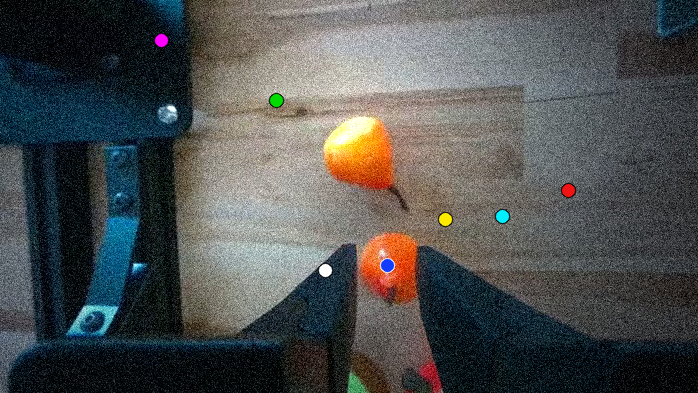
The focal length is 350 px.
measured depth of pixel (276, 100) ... 183 mm
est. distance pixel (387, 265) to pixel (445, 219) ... 40 mm
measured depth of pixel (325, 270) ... 83 mm
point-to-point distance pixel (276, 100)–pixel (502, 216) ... 127 mm
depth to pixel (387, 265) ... 156 mm
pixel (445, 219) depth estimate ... 173 mm
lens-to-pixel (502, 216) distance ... 169 mm
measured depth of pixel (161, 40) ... 163 mm
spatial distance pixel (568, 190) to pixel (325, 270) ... 136 mm
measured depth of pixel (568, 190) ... 164 mm
